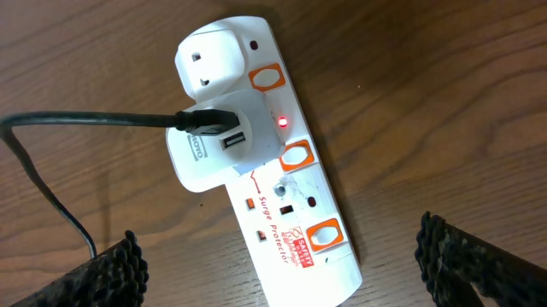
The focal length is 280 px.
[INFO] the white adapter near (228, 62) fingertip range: 12.8 cm
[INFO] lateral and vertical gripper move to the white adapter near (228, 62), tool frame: left 2.8 cm, then up 4.9 cm
